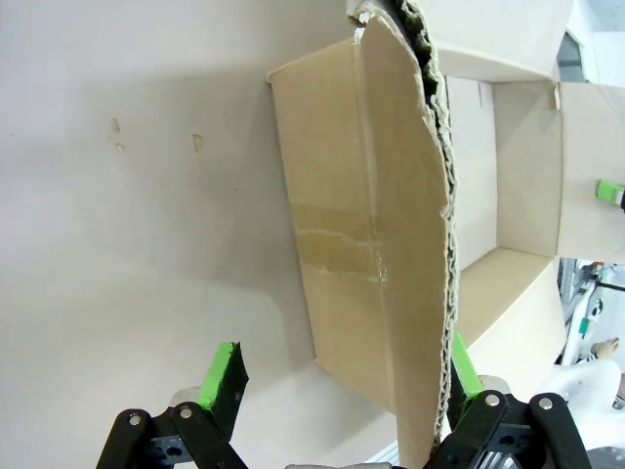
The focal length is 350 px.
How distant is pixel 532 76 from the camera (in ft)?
1.065

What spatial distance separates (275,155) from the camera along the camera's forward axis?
26.1cm

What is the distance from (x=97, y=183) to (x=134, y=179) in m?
0.025

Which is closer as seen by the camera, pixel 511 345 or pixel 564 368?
pixel 511 345

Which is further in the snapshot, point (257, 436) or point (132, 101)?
point (257, 436)

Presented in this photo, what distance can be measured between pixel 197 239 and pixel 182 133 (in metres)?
0.073

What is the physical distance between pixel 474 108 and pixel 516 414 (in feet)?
1.333

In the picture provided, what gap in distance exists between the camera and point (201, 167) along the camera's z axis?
0.754 ft

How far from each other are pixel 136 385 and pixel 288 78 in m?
0.243

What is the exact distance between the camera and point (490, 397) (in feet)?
0.292

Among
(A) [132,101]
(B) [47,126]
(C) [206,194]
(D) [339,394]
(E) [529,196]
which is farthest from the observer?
(E) [529,196]

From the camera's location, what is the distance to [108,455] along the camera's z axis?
0.235ft

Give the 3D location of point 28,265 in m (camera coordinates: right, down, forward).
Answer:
(-0.177, 0.016, 0.171)

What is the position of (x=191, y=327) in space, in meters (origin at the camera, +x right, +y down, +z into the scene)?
(-0.088, 0.064, 0.244)

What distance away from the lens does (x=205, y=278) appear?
24.5 cm

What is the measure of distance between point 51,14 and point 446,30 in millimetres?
262

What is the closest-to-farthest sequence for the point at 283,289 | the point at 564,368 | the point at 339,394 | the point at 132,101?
the point at 132,101, the point at 283,289, the point at 339,394, the point at 564,368

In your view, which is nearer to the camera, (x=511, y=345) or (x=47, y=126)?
(x=47, y=126)

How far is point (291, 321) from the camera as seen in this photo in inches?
11.60

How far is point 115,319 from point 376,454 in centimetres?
39.1

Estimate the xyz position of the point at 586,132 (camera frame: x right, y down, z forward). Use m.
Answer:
(0.340, -0.133, 0.334)

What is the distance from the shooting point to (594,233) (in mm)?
362

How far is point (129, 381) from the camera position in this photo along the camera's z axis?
22.1 centimetres
